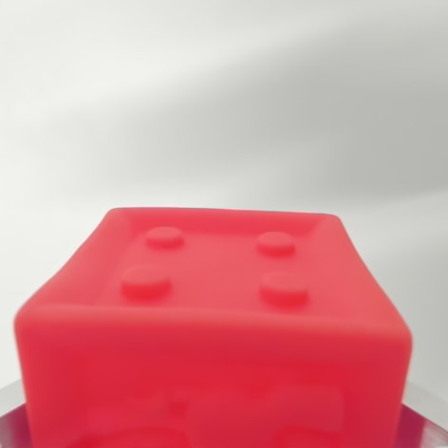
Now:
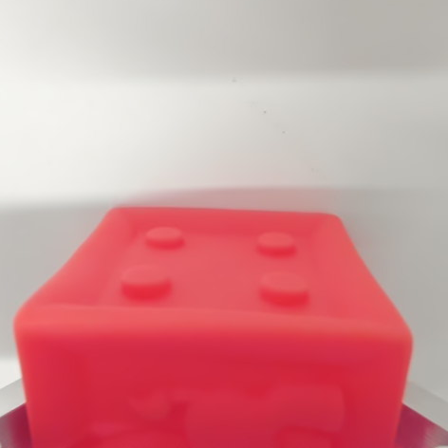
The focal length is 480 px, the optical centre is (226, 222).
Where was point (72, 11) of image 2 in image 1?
out of view
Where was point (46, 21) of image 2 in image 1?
out of view
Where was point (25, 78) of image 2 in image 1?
out of view
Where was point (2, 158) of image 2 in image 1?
out of view
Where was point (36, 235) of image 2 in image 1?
out of view
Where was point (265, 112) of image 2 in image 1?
out of view
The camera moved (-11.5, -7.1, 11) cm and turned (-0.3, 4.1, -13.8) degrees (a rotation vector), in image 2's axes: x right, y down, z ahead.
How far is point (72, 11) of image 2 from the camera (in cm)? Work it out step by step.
In image 1: out of view, so can't triangulate
Depth by eye ≈ 10.2 cm
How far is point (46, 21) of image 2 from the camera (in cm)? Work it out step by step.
In image 1: out of view, so can't triangulate
Depth by eye ≈ 10.3 cm
